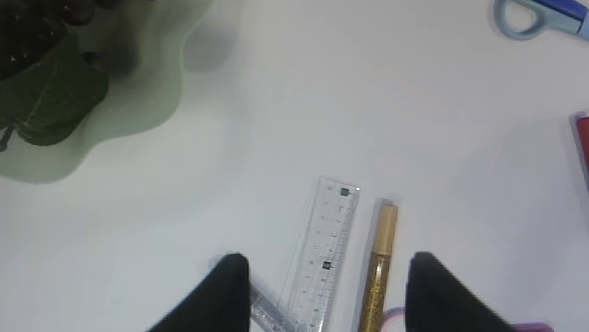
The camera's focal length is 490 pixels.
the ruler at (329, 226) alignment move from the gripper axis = right 0.3 centimetres, then down 8.9 centimetres
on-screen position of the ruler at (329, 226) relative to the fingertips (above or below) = above
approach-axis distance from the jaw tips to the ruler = 19.0 centimetres
